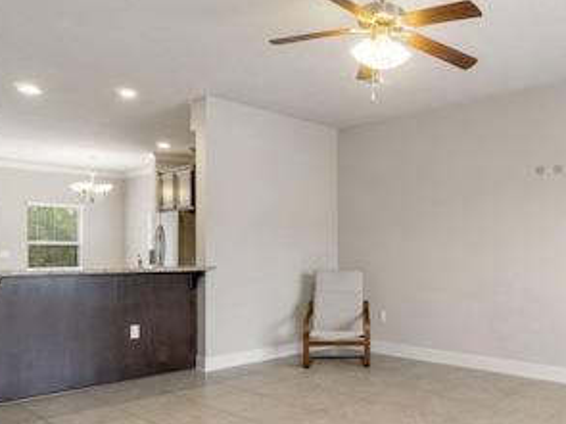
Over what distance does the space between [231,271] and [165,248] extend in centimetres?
134

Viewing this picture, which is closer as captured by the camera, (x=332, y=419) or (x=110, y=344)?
(x=332, y=419)

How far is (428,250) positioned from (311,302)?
1.43 m

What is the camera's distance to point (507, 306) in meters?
4.66

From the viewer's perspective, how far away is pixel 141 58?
456 centimetres

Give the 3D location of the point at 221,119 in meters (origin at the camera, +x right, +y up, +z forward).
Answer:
(-0.55, 0.91, 5.60)

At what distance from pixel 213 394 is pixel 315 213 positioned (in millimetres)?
2653

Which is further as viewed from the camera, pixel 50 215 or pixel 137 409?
pixel 50 215

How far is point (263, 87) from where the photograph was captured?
5108mm

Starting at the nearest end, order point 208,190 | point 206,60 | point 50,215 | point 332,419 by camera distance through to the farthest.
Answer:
point 332,419, point 206,60, point 208,190, point 50,215

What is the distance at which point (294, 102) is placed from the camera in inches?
219

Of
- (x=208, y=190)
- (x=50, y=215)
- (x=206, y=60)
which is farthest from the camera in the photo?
(x=50, y=215)

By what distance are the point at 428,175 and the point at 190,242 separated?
300 cm

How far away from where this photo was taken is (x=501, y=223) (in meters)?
4.78

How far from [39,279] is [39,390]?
910 millimetres

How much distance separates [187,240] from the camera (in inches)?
262

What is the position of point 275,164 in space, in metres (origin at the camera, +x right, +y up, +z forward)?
(-0.03, 0.52, 6.01)

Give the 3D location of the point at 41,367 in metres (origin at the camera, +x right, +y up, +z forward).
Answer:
(-1.90, -1.30, 4.72)

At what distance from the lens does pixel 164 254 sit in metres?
6.68

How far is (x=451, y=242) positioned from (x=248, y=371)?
8.06ft

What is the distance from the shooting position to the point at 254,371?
522 cm

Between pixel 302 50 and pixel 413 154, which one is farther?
pixel 413 154

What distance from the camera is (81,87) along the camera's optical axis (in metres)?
5.46
